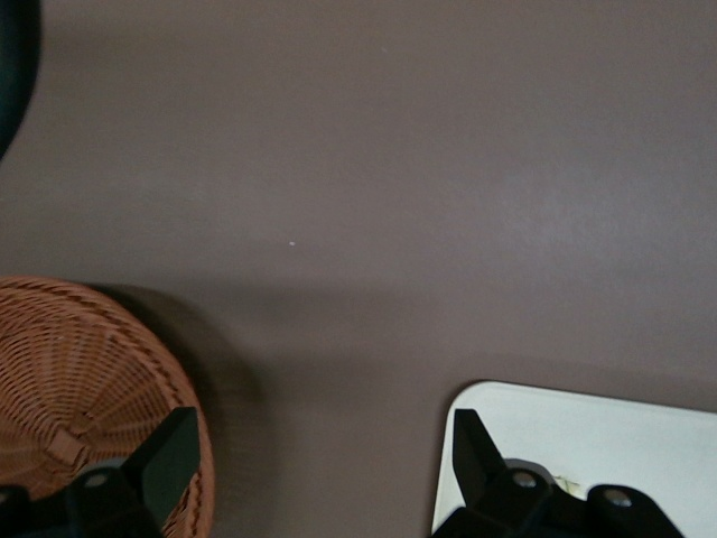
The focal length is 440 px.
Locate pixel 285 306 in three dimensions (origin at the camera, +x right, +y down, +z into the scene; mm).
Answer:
(-62, 26, 352)

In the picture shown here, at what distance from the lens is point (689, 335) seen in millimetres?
317

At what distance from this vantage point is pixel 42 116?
0.370 metres

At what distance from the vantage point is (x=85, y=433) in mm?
361

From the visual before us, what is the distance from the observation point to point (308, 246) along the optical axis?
0.347 m

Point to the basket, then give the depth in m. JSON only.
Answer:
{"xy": [78, 381], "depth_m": 0.360}

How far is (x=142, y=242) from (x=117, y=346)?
89mm

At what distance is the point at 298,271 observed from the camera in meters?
0.349

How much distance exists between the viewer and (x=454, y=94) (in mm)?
328

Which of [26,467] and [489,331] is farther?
[26,467]

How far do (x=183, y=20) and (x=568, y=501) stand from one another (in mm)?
409

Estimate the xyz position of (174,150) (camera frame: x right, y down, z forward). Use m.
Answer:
(-0.155, -0.102, 0.357)

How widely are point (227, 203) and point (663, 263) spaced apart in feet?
1.103

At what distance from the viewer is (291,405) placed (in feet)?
1.168

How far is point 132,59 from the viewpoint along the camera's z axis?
358mm

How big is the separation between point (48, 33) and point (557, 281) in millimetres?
463

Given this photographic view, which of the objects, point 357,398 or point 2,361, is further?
point 2,361
